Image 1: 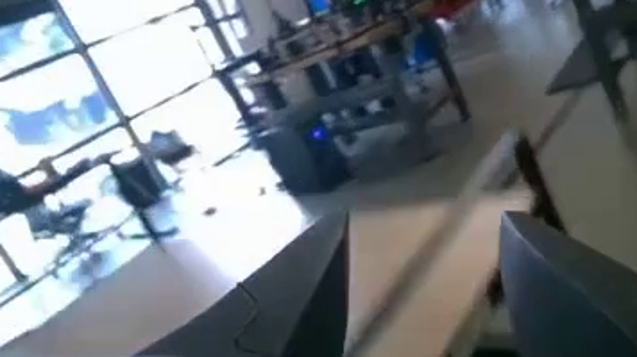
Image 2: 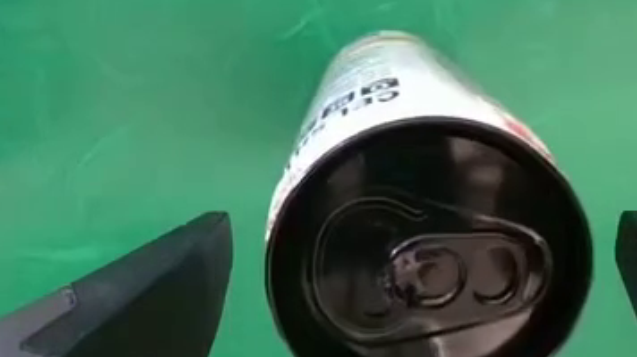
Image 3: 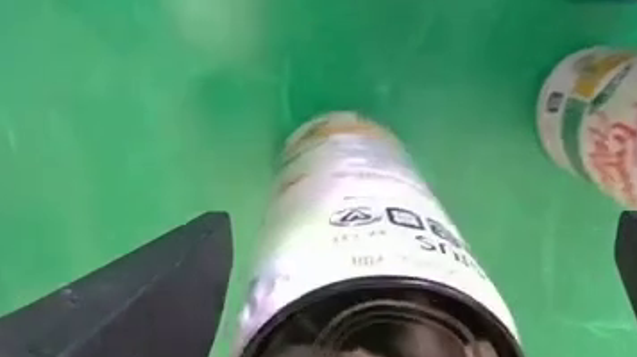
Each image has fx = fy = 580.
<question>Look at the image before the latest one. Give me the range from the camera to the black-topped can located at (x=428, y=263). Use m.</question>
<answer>0.09 m</answer>
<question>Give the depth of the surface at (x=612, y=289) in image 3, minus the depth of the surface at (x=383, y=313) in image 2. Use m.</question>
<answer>0.17 m</answer>
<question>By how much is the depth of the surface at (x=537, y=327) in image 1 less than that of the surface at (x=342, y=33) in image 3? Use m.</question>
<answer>0.15 m</answer>
